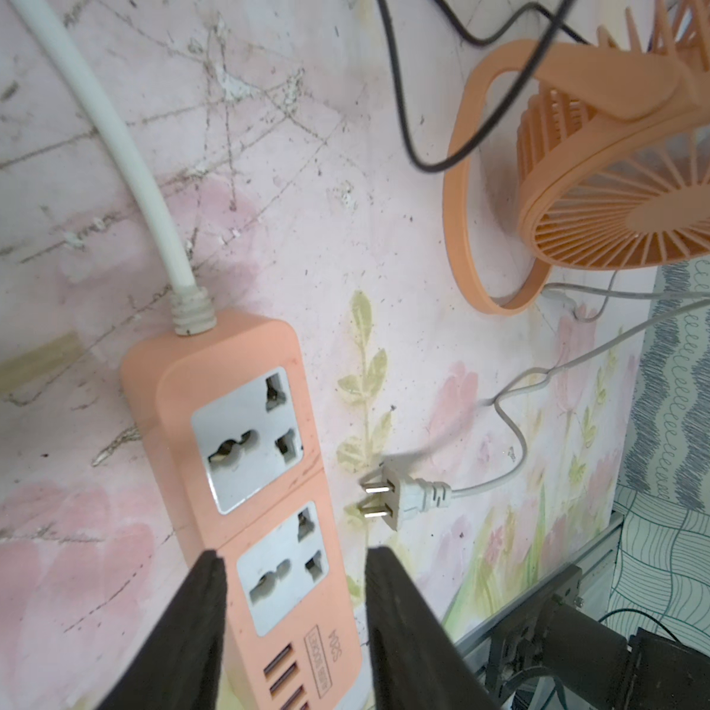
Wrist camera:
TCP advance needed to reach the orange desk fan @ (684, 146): 0.11 meters.
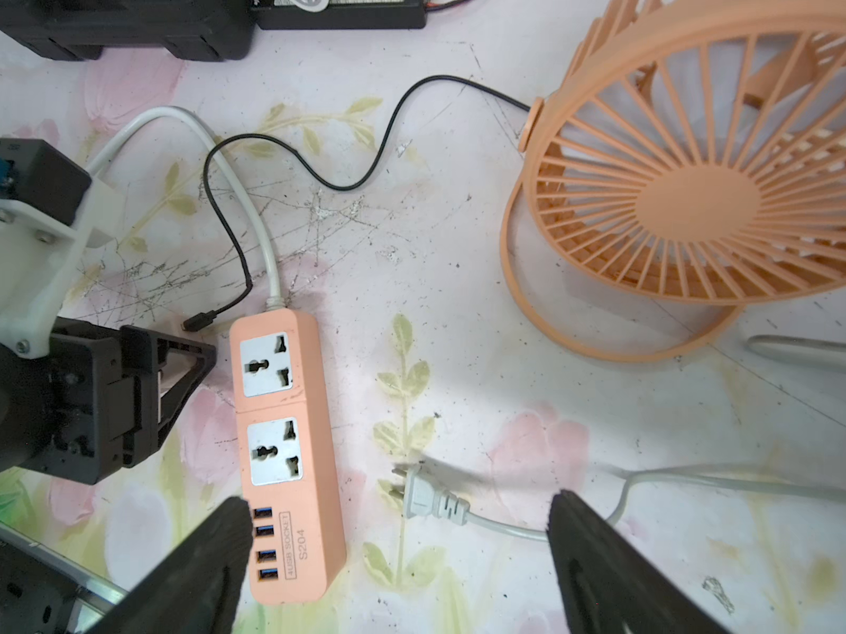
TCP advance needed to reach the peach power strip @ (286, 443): 0.10 meters.
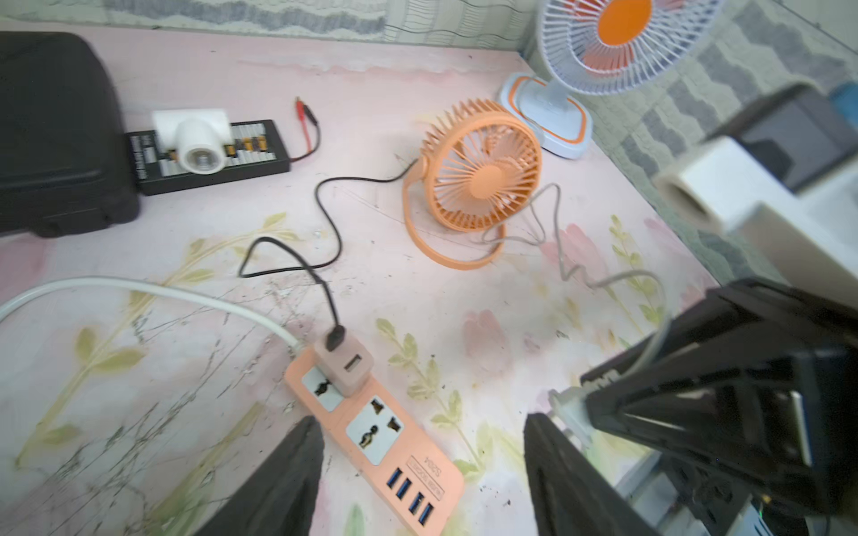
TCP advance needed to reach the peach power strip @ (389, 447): 0.08 meters.
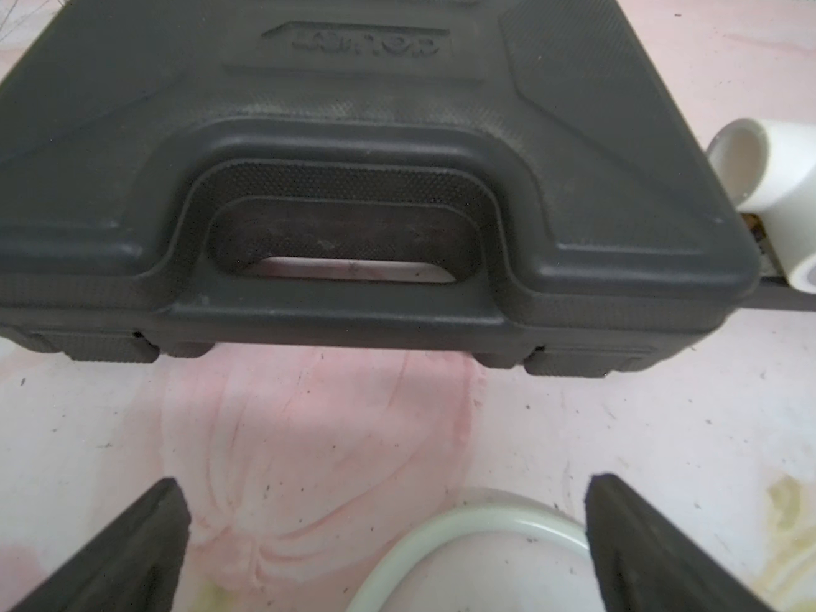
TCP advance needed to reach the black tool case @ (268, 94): 0.08 meters.
